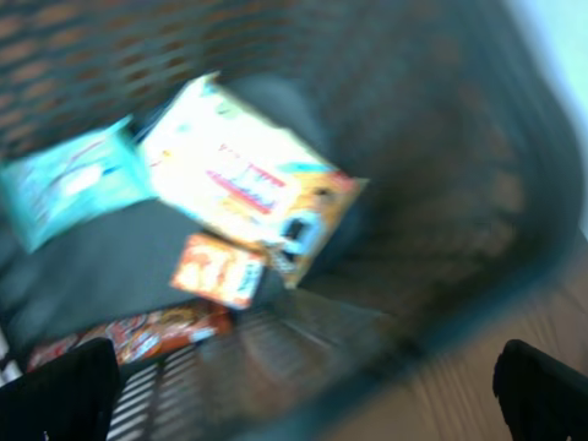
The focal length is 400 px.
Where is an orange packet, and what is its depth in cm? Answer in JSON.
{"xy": [221, 268], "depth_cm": 37.9}
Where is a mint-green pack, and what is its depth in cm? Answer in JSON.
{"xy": [76, 181], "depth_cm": 36.2}
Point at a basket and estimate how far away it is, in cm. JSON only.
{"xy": [401, 80], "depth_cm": 32.0}
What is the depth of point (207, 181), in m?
0.395
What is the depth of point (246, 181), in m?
0.398
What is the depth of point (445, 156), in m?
0.317
